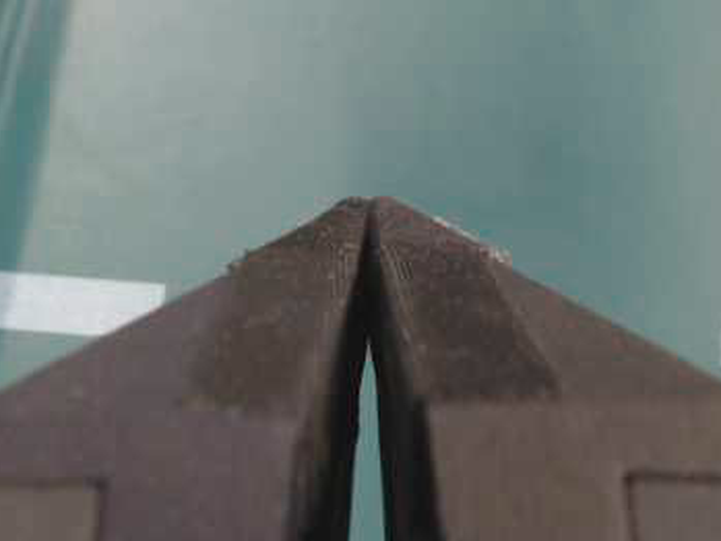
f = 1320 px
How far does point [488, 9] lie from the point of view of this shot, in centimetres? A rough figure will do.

40

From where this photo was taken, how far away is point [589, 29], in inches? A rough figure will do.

16

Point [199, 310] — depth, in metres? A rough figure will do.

0.10

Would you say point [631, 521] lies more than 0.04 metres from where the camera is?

yes

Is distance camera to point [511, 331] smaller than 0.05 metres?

no

